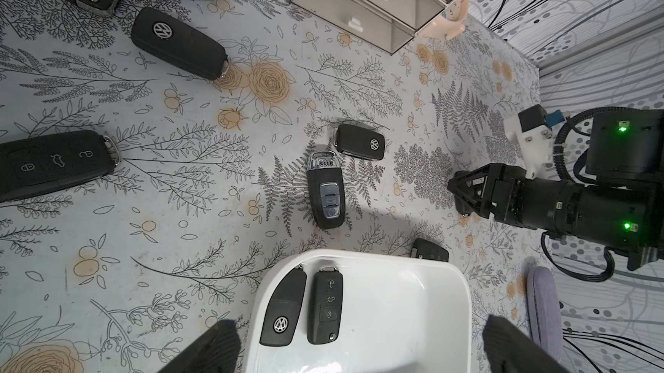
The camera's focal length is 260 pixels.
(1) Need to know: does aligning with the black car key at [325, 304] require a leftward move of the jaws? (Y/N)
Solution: Y
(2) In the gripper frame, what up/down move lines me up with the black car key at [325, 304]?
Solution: 12.8 cm down.
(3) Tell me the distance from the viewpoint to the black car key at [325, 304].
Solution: About 25.6 cm.
